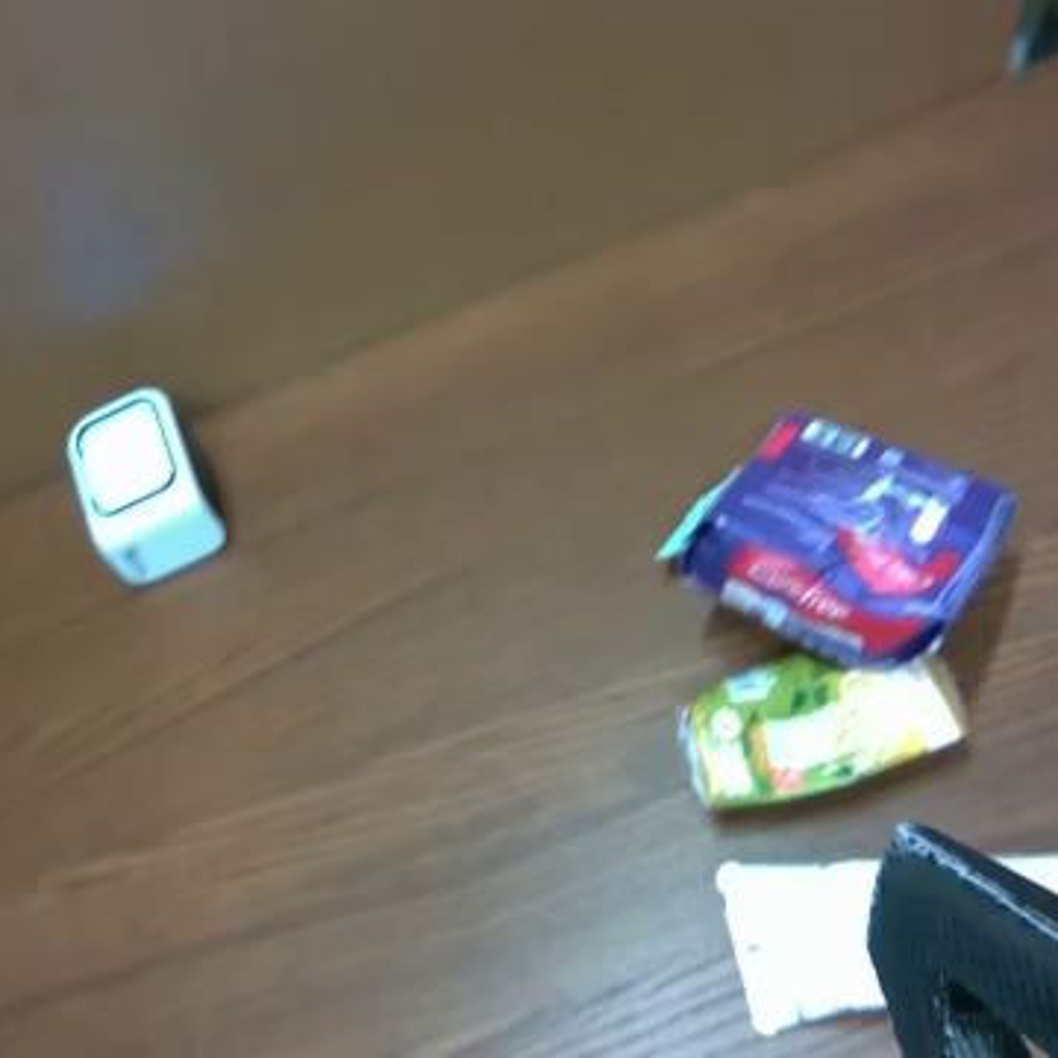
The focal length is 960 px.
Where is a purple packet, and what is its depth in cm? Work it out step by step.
Position in the image: (841, 542)
Edge pixels: (728, 479), (967, 599)
Span in the image = √((967 - 728)² + (599 - 479)²) = 267 px
Physical span ≈ 12.6 cm
Distance = focal length × physical span / span in the image = 960 × 12.6 / 267 = 45.3 cm
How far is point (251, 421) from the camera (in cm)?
83.0
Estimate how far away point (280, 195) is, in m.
0.71
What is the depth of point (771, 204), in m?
0.76
